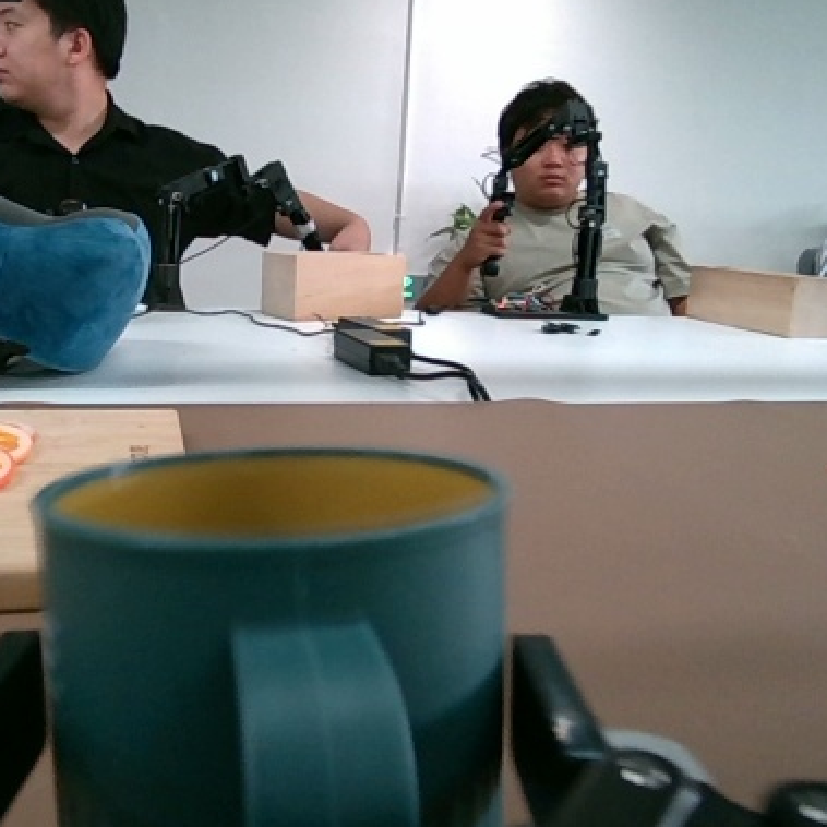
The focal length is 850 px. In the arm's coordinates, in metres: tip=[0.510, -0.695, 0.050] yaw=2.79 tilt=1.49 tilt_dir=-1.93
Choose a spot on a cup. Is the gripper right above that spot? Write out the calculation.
Cup: at (271, 666)
Going straight down, the gripper lands: below the image
Offset right in the image ≈ 0.001 m
Offset up in the image ≈ -0.056 m, after correcting for the viewing angle (in raw pixels, the point is above the landing spot)
Image right, in the arm's axes = (cos(yaw), sin(yaw)) = (cos(2.79), sin(2.79)) = (-0.939, 0.344)
Image up, in the arm's axes = (-sin(yaw), cos(yaw)) = (-0.344, -0.939)
Move = offset right × image right + offset up × image up = 0.001 × (-0.939, 0.344) + (-0.056) × (-0.344, -0.939) = (0.018, 0.053) m
New position = tip + move = (0.510, -0.695) + (0.018, 0.053) = (0.528, -0.642) m
Length of the move = √(0.018² + 0.053²) = 0.056 m
Lined up (within 0.02 m)? 0.056 ≥ 0.02, so no
